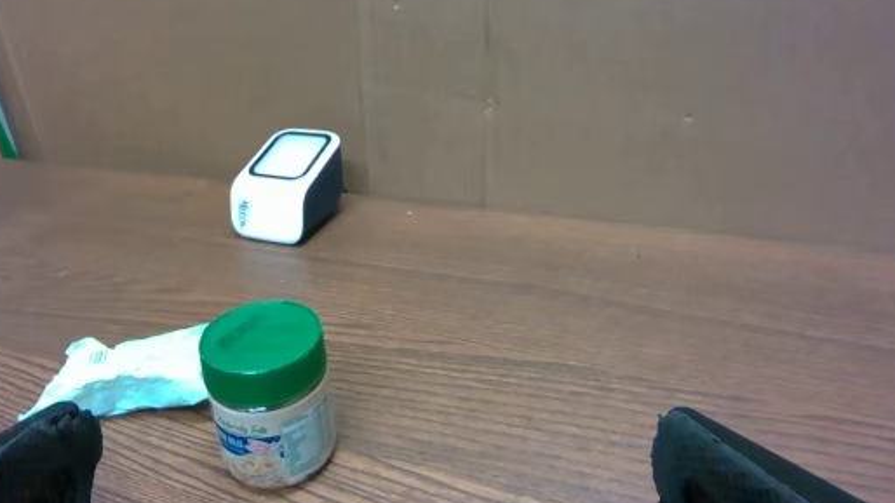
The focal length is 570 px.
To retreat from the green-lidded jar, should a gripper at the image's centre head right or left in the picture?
right
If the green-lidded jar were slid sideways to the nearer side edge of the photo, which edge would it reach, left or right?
left
